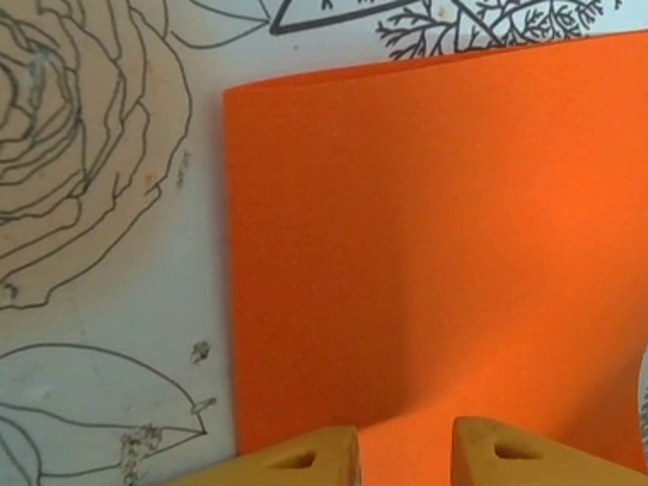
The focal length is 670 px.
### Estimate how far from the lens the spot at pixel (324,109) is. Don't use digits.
seven centimetres

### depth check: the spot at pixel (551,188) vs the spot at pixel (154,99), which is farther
the spot at pixel (551,188)

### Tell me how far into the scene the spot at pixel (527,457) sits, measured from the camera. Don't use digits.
eight centimetres

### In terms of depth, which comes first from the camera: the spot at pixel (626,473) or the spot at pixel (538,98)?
the spot at pixel (626,473)

